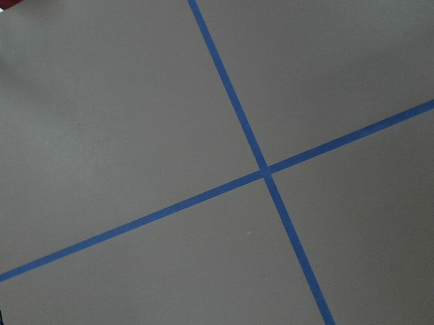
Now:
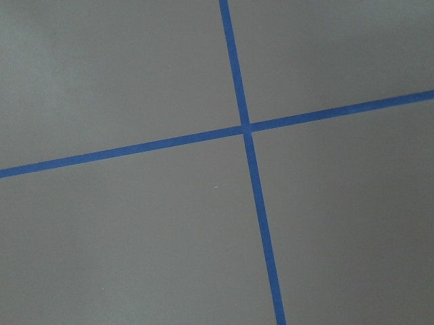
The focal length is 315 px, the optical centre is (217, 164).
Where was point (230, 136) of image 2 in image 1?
[252, 182]
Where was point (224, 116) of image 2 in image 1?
[242, 165]
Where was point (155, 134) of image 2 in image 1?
[182, 194]
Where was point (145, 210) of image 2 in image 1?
[186, 268]
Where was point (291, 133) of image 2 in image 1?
[310, 167]
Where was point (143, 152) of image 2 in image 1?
[174, 213]
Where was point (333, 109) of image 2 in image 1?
[345, 136]
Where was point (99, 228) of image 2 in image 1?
[147, 294]
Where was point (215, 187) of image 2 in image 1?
[248, 233]
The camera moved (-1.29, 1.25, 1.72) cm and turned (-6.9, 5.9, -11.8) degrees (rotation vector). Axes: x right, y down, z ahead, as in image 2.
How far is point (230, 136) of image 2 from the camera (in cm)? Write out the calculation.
Match in image 1: (252, 182)
Lens distortion: small
Without the rotation = (252, 182) rotated by (6.9, -5.9, 11.8) degrees = (219, 148)
Disparity in y = 148 - 136 = 12 px
Pixels from centre = 148 - 164 = -16 px
Depth = (focal length * move down - pixels from centre * move ahead) / disparity = (315 * 1.25 - (-16) * 1.72) / 12 = (393.75 - (-27.52)) / 12 = 421.27 / 12 = 35.1 cm
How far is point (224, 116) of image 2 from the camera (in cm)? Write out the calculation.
Match in image 1: (242, 165)
Lens distortion: small
Without the rotation = (242, 165) rotated by (6.9, -5.9, 11.8) degrees = (213, 129)
Disparity in y = 129 - 116 = 13 px
Pixels from centre = 129 - 164 = -35 px
Depth = (focal length * move down - pixels from centre * move ahead) / disparity = (315 * 1.25 - (-35) * 1.72) / 13 = (393.75 - (-60.2)) / 13 = 453.95 / 13 = 34.9 cm
